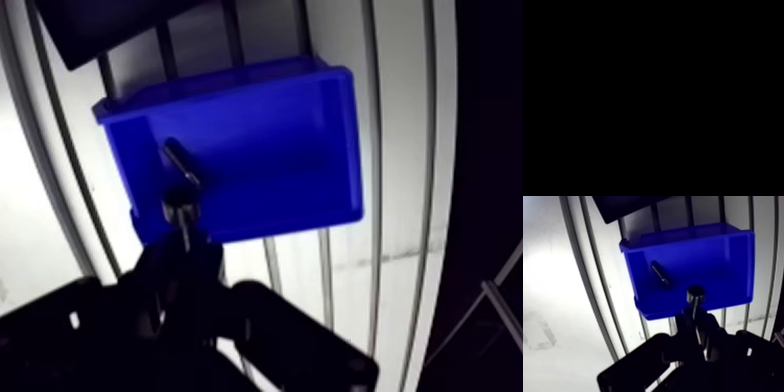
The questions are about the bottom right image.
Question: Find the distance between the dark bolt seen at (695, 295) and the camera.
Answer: 15.8 cm

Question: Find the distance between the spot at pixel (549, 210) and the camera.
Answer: 24.7 cm

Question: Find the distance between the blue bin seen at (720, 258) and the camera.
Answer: 30.3 cm

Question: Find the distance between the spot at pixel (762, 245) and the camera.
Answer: 29.2 cm

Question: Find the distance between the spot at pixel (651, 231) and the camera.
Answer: 28.3 cm

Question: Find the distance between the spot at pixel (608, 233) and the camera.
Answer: 28.3 cm

